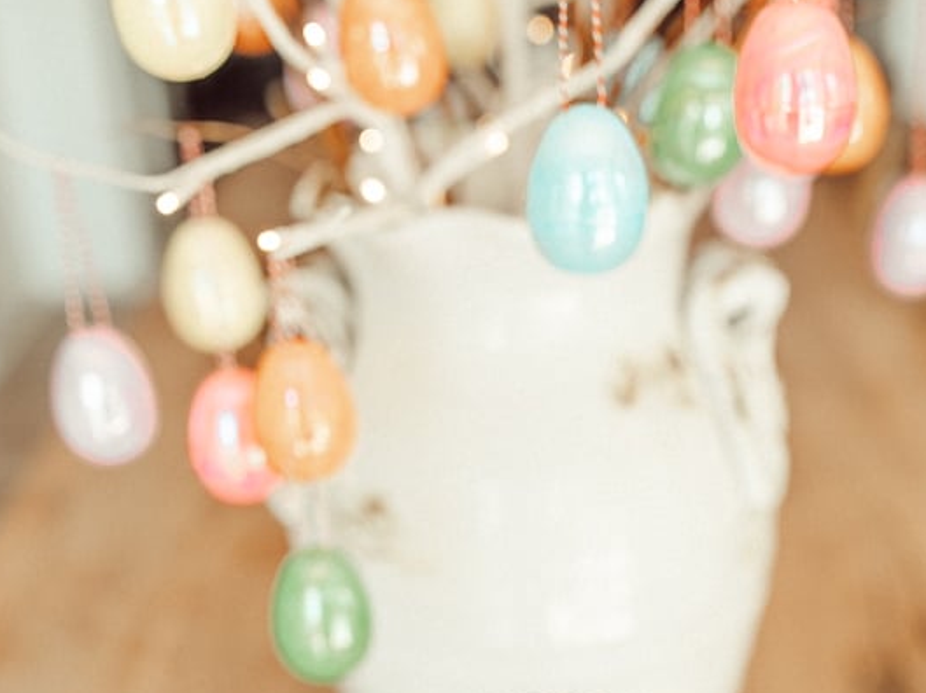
grip width for the blue easter egg at (587, 191) - 1.5 in
camera-to-blue easter egg at (587, 191) distance - 26.5 in
the white ceramic vase at (557, 466) width across - 7.3 in
